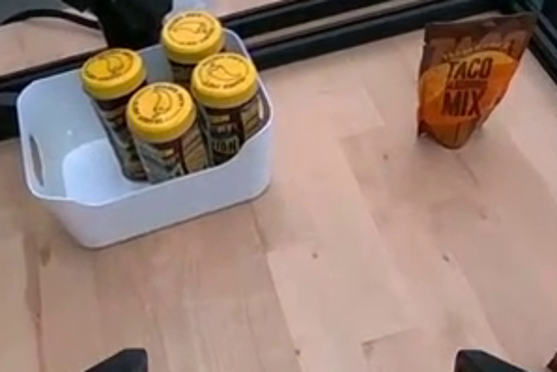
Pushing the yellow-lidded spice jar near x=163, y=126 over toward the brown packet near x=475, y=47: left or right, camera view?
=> Right.
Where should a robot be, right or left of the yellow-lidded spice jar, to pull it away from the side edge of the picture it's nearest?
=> Right.
